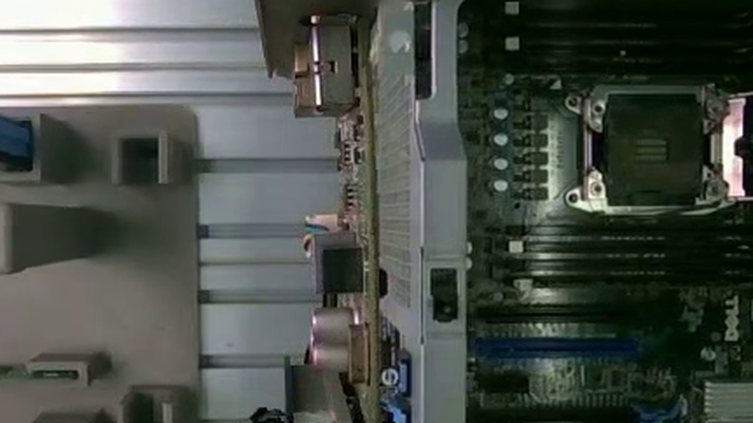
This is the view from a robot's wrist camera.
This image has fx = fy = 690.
Q1. Could a parallel gripper set to 20 centimetres close around the CPU socket?
A1. Yes.

